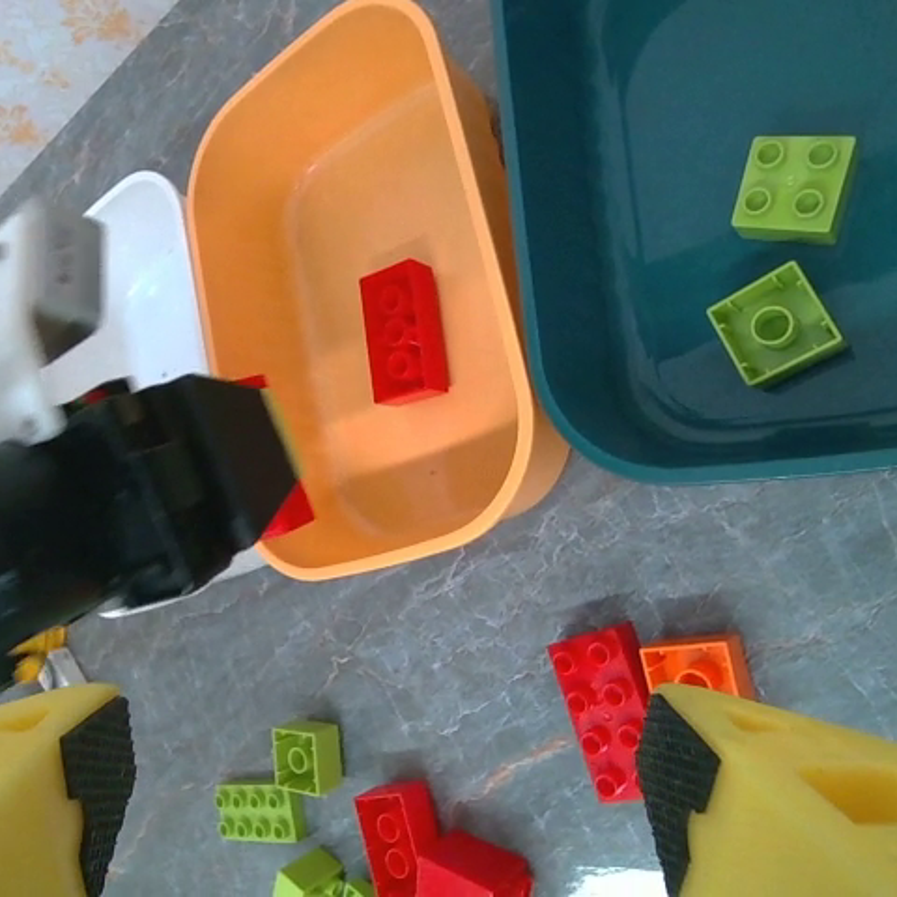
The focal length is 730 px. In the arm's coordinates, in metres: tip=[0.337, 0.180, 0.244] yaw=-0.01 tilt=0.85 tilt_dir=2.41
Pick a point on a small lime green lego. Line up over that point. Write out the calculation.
Small lime green lego: pixel (774, 327)
Spot straight below the gripper: (782, 568)
Error right in the picture ≈ 0.004 m
Error up in the picture ≈ 0.085 m
Picture right, in the arm's axes = (cos(yaw), sin(yaw)) = (cos(-0.01), sin(-0.01)) = (1.000, -0.010)
Picture up, in the arm's axes = (-sin(yaw), cos(yaw)) = (0.010, 1.000)
Move = error right × picture right + error up × picture up = 0.004 × (1.000, -0.010) + 0.085 × (0.010, 1.000) = (0.005, 0.085) m
New position = tip + move = (0.337, 0.180) + (0.005, 0.085) = (0.342, 0.265) m
Distance to move = √(0.005² + 0.085²) = 0.085 m
Already lined up (within 0.02 m)? 0.085 ≥ 0.02, so no
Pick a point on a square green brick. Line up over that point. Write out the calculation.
Square green brick: pixel (305, 746)
Spot straight below the gripper: (782, 568)
Error right in the picture ≈ -0.228 m
Error up in the picture ≈ -0.108 m
Picture right, in the arm's axes = (cos(yaw), sin(yaw)) = (cos(-0.01), sin(-0.01)) = (1.000, -0.010)
Picture up, in the arm's axes = (-sin(yaw), cos(yaw)) = (0.010, 1.000)
Move = error right × picture right + error up × picture up = -0.228 × (1.000, -0.010) + (-0.108) × (0.010, 1.000) = (-0.229, -0.106) m
New position = tip + move = (0.337, 0.180) + (-0.229, -0.106) = (0.108, 0.074) m
Distance to move = √((-0.229)² + (-0.106)²) = 0.252 m
Already lined up (within 0.02 m)? 0.252 ≥ 0.02, so no
